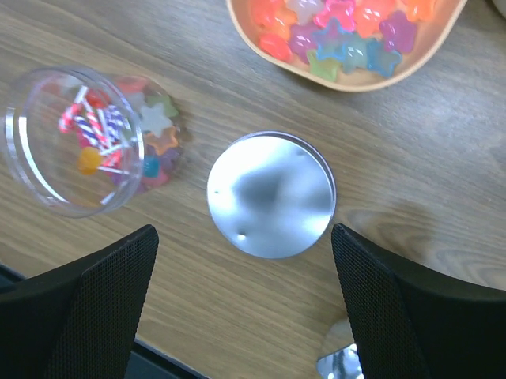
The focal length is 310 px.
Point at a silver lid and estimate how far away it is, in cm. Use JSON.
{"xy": [273, 193], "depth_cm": 19.8}
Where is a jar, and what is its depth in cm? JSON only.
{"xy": [90, 141], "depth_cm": 19.9}
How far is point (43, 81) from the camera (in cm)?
16.3
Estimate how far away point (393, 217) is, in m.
0.20
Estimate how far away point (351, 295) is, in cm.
12.0
